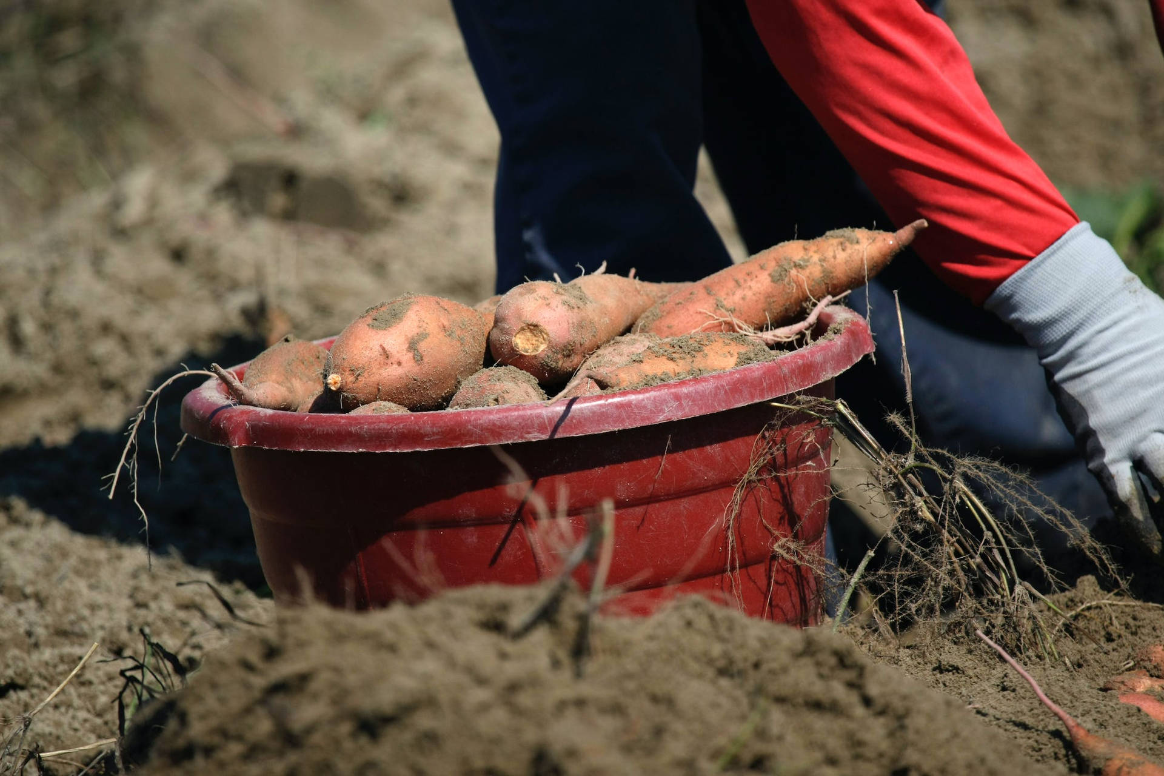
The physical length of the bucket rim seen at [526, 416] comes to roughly 402 mm.
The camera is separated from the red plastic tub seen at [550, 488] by 719 mm.
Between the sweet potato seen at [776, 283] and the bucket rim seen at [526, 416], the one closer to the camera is the bucket rim.
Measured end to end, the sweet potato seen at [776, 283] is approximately 221 mm.
